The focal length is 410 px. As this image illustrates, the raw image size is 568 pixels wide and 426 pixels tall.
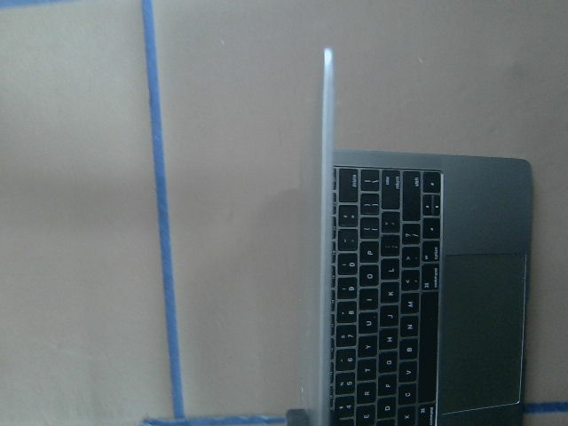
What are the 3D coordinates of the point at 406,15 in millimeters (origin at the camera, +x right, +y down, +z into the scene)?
(109, -178, 368)

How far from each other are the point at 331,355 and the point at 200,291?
13.3 centimetres

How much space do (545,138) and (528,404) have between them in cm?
24.1

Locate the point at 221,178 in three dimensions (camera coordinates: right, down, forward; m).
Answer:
(-0.057, -0.033, 0.377)

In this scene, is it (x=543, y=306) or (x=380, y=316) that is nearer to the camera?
(x=380, y=316)

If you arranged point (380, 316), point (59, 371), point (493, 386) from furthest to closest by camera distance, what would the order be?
point (59, 371)
point (493, 386)
point (380, 316)

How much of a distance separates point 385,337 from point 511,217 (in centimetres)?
15.4

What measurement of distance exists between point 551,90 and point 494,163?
3.39 inches

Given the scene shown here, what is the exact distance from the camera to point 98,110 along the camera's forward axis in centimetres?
37.0

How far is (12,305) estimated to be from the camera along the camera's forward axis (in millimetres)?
383

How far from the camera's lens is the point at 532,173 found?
36.9 centimetres

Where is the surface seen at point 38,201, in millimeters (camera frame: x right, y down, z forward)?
(-223, -13, 375)

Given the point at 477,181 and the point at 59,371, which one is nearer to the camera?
the point at 477,181

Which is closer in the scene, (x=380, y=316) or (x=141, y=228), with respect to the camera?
(x=380, y=316)

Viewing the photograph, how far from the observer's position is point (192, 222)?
379 millimetres

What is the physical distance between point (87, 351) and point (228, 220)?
18.2 centimetres

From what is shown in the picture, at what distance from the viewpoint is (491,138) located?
0.369 metres

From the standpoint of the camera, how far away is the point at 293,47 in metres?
0.369

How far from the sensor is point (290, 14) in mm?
367

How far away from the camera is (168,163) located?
376mm

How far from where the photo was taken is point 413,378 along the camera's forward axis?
0.347 meters

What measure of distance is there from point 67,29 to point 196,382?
34.1 cm

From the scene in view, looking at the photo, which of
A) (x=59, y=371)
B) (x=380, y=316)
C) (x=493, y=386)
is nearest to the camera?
(x=380, y=316)
